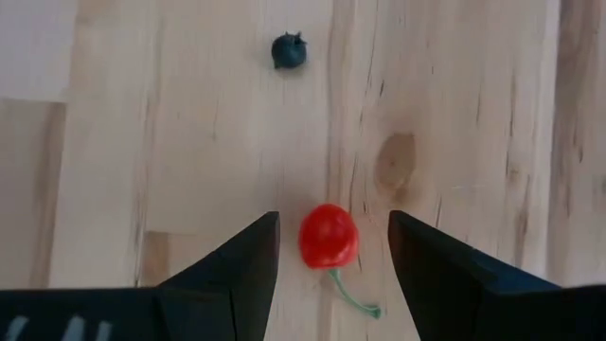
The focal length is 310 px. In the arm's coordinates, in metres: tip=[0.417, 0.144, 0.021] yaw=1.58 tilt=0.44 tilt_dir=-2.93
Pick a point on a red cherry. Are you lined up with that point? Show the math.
Red cherry: at (328, 236)
Going straight down, the gripper lands at: (339, 224)
Error right in the image ≈ -0.005 m
Error up in the image ≈ -0.004 m
Image right, in the arm's axes = (cos(yaw), sin(yaw)) = (cos(1.58), sin(1.58)) = (-0.009, 1.000)
Image up, in the arm's axes = (-sin(yaw), cos(yaw)) = (-1.000, -0.009)
Move = error right · image right + error up · image up = -0.005 · (-0.009, 1.000) + (-0.004) · (-1.000, -0.009) = (0.004, -0.005) m
Goal = tip + move = (0.417, 0.144) + (0.004, -0.005) = (0.421, 0.139) m
Distance to move = √(0.004² + (-0.005)²) = 0.006 m
Lined up (within 0.02 m)? 0.006 < 0.02, so yes
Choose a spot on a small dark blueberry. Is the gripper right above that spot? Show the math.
Small dark blueberry: at (288, 50)
Going straight down, the gripper lands at: (339, 224)
Error right in the image ≈ -0.021 m
Error up in the image ≈ 0.070 m
Image right, in the arm's axes = (cos(yaw), sin(yaw)) = (cos(1.58), sin(1.58)) = (-0.009, 1.000)
Image up, in the arm's axes = (-sin(yaw), cos(yaw)) = (-1.000, -0.009)
Move = error right · image right + error up · image up = -0.021 · (-0.009, 1.000) + 0.070 · (-1.000, -0.009) = (-0.070, -0.022) m
Goal = tip + move = (0.417, 0.144) + (-0.070, -0.022) = (0.347, 0.122) m
Distance to move = √((-0.070)² + (-0.022)²) = 0.073 m
Lined up (within 0.02 m)? 0.073 ≥ 0.02, so no
